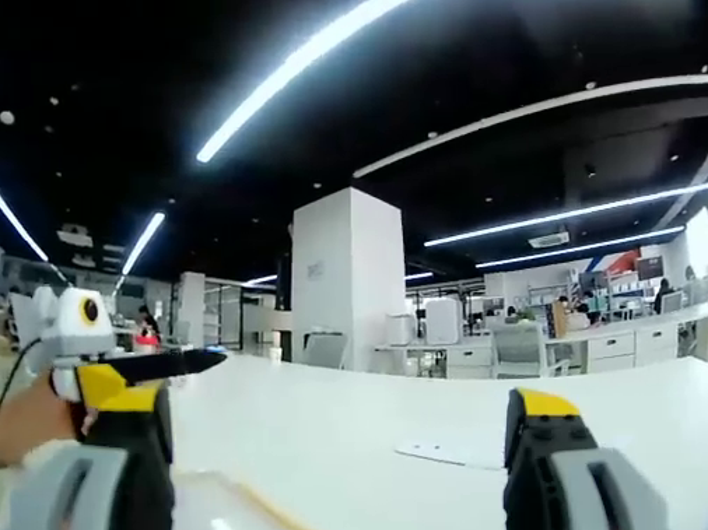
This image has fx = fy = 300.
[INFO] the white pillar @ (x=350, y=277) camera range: 324.9 cm.
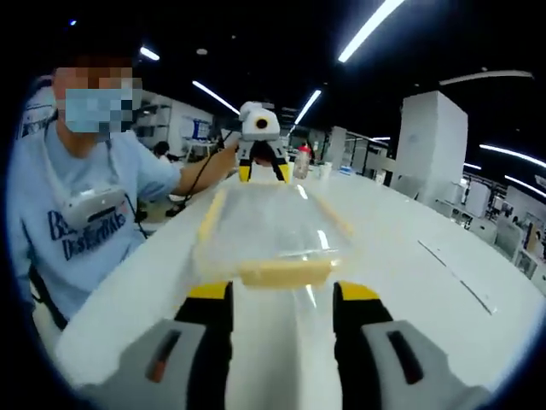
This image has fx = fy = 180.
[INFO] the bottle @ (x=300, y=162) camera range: 88.6 cm.
